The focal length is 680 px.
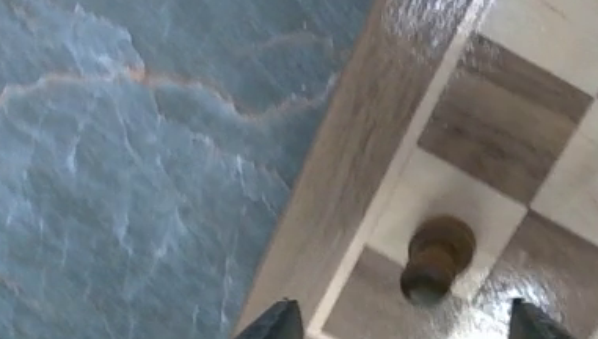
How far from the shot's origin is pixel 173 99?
21.0cm

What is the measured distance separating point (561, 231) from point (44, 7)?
16.2 cm

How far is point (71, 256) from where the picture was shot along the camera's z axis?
0.240 m

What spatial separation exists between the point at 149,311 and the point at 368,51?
0.126 metres

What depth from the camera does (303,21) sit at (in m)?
0.190

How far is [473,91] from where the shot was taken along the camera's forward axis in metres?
0.152

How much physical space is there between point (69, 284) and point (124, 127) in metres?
0.063

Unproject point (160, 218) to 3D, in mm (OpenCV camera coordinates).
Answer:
(-42, 16, 224)

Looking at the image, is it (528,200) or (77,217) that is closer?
(528,200)

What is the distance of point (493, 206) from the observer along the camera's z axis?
6.18 inches

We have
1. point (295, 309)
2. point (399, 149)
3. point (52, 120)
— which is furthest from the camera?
point (52, 120)

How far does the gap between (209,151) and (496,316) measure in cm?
9.8

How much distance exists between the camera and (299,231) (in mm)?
178

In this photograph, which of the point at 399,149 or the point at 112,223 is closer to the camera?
the point at 399,149

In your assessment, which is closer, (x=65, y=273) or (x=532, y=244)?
(x=532, y=244)

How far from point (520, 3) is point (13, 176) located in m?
0.174

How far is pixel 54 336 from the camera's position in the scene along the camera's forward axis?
0.832 ft

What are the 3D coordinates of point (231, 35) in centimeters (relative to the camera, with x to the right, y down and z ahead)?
(-1.8, -3.7, 19.8)

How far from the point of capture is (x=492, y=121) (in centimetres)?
15.2

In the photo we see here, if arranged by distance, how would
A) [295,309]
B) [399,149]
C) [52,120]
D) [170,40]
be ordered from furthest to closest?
1. [52,120]
2. [170,40]
3. [399,149]
4. [295,309]

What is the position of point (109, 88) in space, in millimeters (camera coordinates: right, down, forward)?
(-55, -23, 217)

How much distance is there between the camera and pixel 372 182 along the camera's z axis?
16.7 cm
